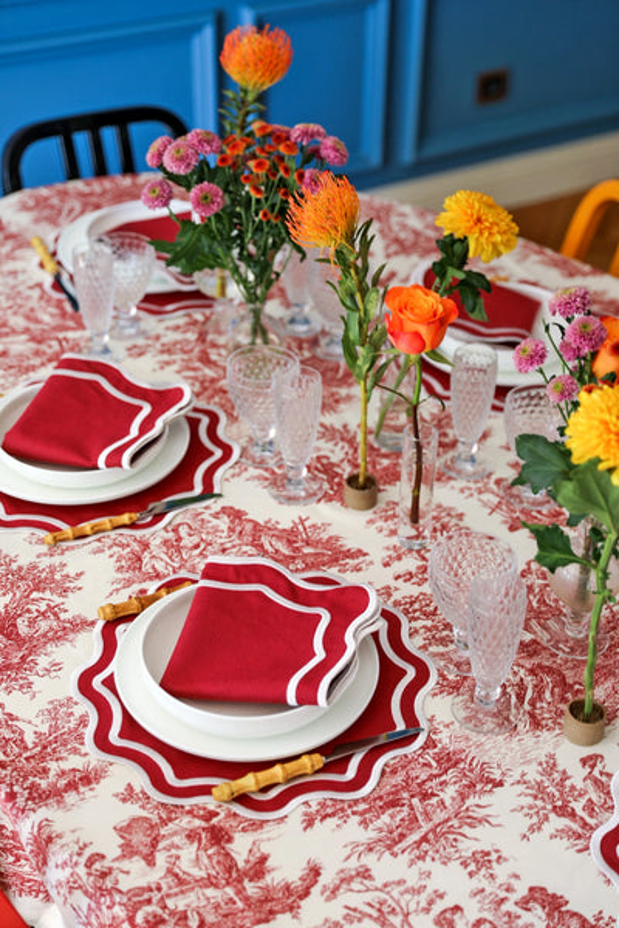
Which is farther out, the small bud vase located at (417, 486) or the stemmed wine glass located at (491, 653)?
The small bud vase, by depth.
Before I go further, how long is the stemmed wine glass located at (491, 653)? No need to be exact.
It's 17cm long.
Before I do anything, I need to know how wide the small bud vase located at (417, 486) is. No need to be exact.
About 4cm.
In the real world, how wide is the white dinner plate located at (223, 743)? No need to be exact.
It's about 25cm across.
